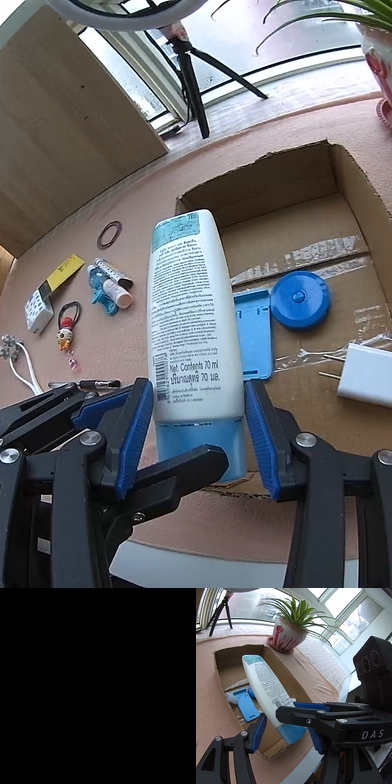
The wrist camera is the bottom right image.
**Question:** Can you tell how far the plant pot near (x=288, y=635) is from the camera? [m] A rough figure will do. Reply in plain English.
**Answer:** From the viewpoint of this photo, the plant pot near (x=288, y=635) is 0.33 metres away.

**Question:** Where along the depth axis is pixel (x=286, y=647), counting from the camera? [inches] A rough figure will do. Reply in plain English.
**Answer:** Pixel (x=286, y=647) sits 16 inches from the camera.

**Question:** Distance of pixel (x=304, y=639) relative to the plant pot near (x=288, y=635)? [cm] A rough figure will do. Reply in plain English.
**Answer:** Measured in 3D, the distance from the plant pot near (x=288, y=635) to pixel (x=304, y=639) is 9 centimetres.

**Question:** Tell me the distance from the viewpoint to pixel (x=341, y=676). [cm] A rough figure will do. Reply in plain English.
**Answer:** In this image, the depth of pixel (x=341, y=676) is roughly 75 centimetres.

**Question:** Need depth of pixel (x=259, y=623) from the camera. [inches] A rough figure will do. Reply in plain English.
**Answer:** Measured from the camera, pixel (x=259, y=623) is 20 inches away.

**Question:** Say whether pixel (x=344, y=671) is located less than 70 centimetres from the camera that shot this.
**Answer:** no

